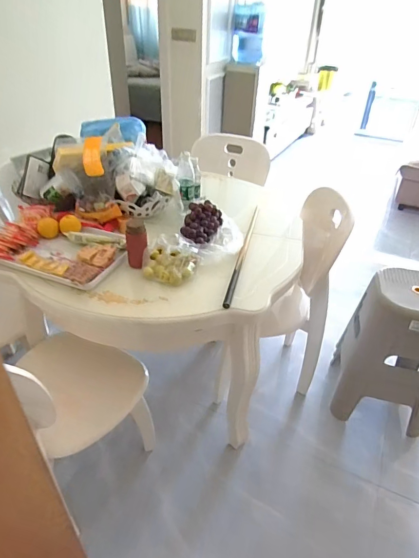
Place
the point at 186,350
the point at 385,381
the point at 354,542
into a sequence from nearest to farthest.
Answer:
the point at 354,542
the point at 385,381
the point at 186,350

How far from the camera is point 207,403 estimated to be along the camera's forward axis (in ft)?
5.252

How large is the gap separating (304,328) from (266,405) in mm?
584

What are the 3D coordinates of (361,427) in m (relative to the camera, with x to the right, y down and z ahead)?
(0.611, 0.595, 1.532)

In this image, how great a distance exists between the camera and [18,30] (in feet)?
5.174

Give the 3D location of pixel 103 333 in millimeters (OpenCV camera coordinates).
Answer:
(-321, 166, 1156)

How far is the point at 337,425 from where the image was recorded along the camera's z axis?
158.3cm

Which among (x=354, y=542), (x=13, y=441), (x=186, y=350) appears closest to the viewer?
(x=13, y=441)

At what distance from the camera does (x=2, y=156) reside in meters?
1.764

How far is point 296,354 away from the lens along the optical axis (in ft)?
6.194

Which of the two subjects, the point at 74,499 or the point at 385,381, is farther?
the point at 385,381

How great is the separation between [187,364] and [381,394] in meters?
0.798

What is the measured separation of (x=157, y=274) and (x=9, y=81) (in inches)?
48.14

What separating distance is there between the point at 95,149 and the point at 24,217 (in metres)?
0.326

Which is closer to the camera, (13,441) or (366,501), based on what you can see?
(13,441)

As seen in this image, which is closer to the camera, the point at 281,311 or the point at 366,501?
the point at 366,501

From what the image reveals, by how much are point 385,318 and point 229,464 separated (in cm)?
79.2

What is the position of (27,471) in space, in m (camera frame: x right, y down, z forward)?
(-0.299, 0.316, 0.627)

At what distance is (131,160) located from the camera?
1.267 m

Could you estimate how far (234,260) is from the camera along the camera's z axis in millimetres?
1152

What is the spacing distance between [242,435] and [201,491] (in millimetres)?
243

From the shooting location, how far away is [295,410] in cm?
166.1

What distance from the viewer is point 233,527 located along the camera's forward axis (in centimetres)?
129.8
